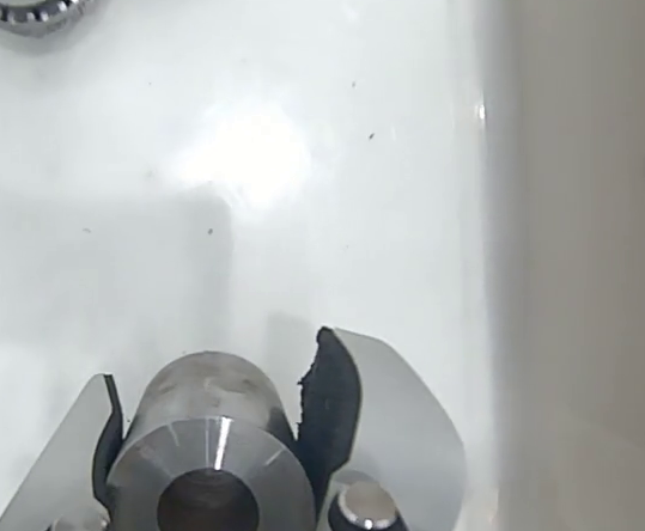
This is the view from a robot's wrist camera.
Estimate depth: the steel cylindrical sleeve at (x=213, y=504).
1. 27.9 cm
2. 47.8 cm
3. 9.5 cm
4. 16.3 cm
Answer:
3
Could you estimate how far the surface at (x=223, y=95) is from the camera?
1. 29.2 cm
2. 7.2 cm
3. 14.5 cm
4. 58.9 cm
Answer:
3
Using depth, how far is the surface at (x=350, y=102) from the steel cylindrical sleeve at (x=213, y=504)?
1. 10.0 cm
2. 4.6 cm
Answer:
1
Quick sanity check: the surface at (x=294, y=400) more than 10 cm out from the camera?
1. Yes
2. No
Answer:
1
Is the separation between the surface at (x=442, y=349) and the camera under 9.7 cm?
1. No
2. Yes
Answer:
1
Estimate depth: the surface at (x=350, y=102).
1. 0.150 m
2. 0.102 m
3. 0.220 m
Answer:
1
